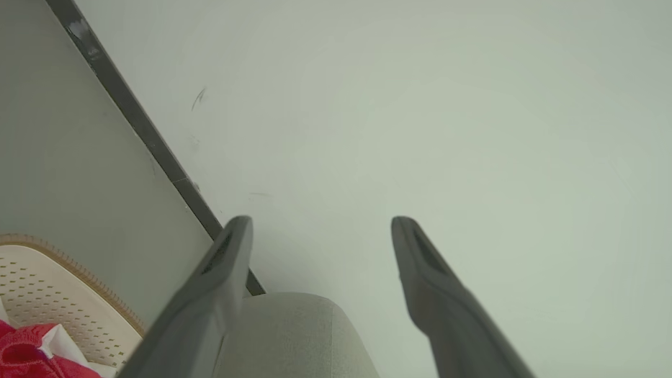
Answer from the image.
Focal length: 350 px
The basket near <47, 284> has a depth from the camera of 40.0cm.
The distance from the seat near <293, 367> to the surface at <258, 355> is 7.6cm.
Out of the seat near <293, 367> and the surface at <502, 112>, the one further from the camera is the surface at <502, 112>.
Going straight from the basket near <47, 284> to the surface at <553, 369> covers 150.9cm.
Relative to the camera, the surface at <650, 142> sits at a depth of 75.9cm.
